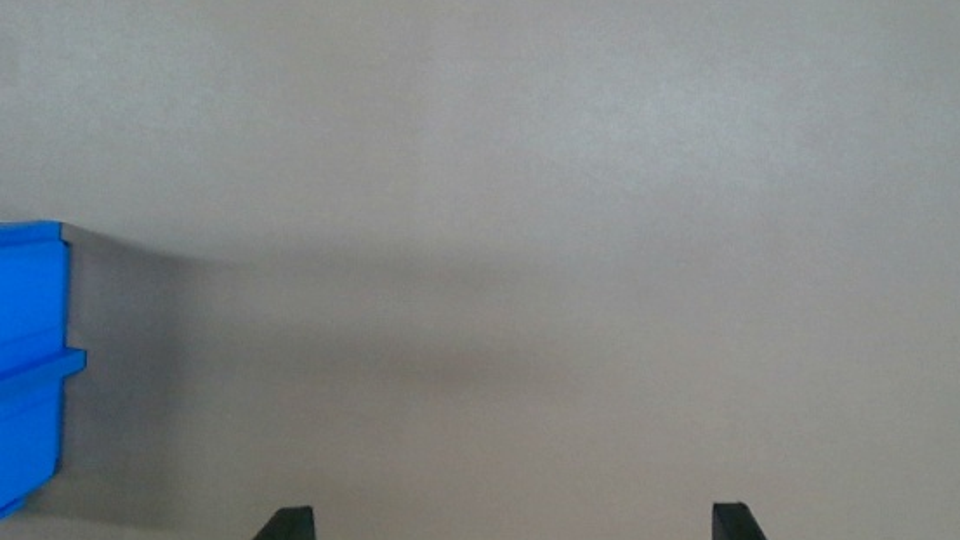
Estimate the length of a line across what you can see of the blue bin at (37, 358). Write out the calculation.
Actual size ≈ 23.5 cm
Opposite edges: (42, 223), (42, 483)
Size in pixels = 483 − 223 = 260 px
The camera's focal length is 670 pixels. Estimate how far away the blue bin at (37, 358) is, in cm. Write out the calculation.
Distance from the camera = focal length × actual size ÷ size in pixels = 670 × 23.5 ÷ 260 = 60.6 cm
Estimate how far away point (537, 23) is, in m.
0.578
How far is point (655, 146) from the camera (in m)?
0.594
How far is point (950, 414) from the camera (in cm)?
63.3
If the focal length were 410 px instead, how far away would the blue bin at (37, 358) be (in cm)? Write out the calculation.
Distance from the camera = focal length × actual size ÷ size in pixels = 410 × 23.5 ÷ 260 = 37.1 cm
